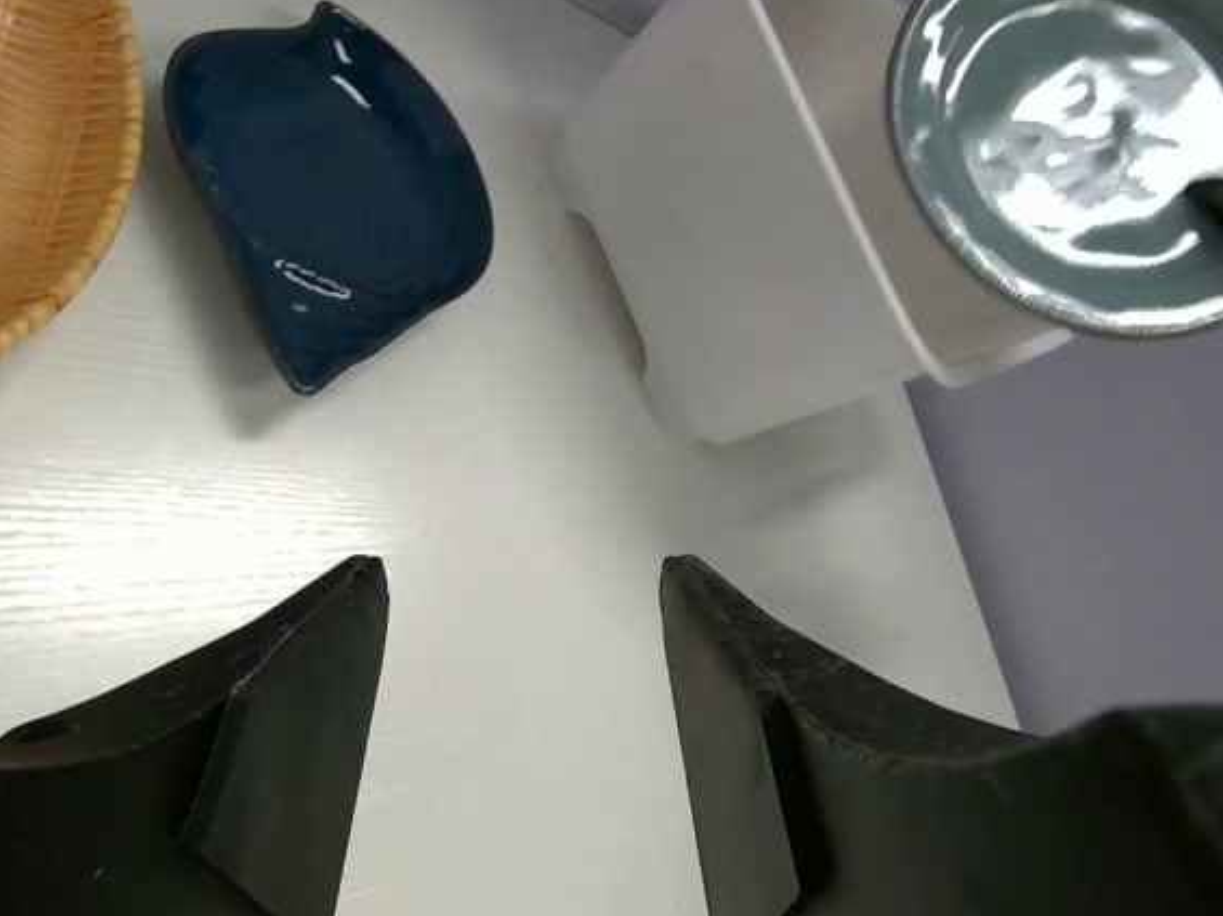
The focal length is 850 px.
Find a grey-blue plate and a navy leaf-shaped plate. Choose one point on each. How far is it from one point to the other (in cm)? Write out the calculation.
Grey-blue plate: at (1063, 79), depth ~ 39.6 cm
Navy leaf-shaped plate: at (334, 169), depth ~ 38.7 cm
Gap in the image plane ~ 34.5 cm
Depth gap = 39.6 - 38.7 = 0.9 cm
Distance = sqrt(gap in the image plane**2 + depth gap**2) = sqrt(34.5**2 + 0.9**2) = 34.5 cm
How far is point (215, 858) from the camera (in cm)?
7.8
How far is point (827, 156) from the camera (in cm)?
39.6
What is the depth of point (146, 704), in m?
0.08
